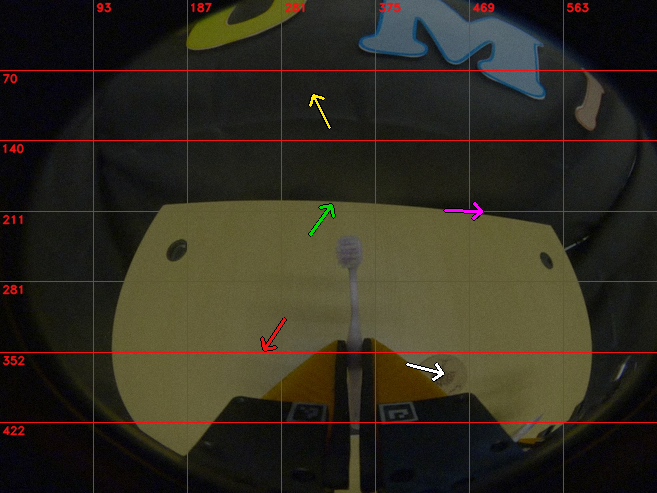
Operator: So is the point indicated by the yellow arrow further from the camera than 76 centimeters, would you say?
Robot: no
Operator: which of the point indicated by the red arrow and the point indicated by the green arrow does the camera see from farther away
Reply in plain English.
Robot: The point indicated by the green arrow is the more distant one.
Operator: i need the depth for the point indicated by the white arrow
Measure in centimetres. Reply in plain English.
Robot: The depth is 26.4 centimeters.
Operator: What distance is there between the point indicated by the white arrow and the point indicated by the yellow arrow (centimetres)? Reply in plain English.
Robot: They're about 63.2 centimeters apart.
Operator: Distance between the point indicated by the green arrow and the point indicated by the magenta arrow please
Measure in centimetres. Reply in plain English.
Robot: It's about 44.7 centimeters.
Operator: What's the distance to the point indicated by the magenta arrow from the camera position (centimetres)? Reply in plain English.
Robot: It's roughly 52.3 centimeters from the lens.
